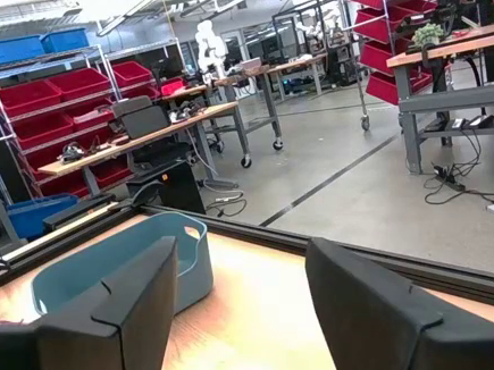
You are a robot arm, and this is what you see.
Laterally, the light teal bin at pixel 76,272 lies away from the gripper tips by 0.167 m to the left.
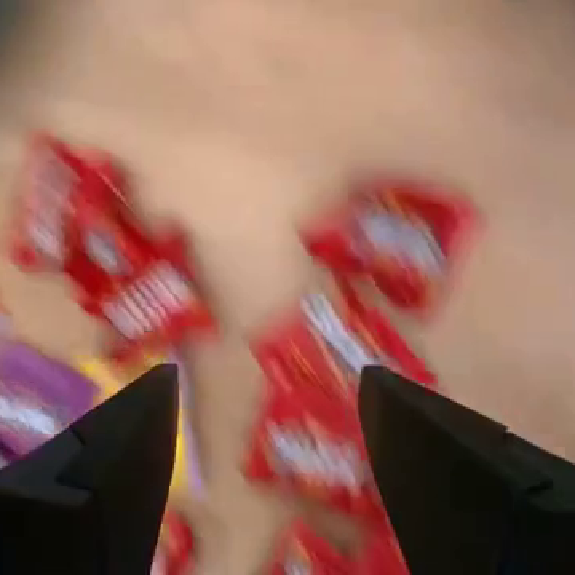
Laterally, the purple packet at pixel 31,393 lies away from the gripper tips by 0.126 m to the left.
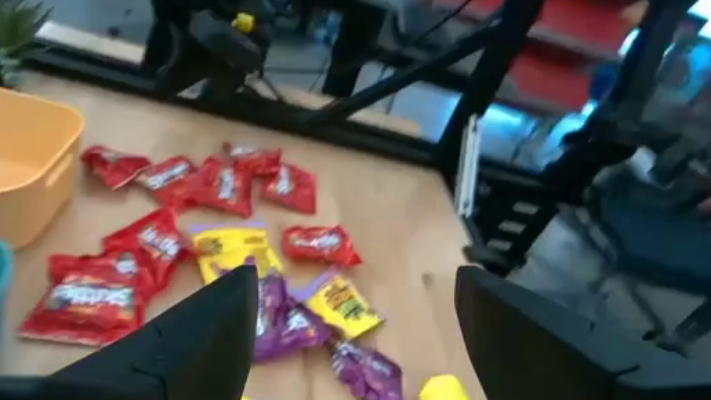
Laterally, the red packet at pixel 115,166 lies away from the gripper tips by 0.232 m to the left.
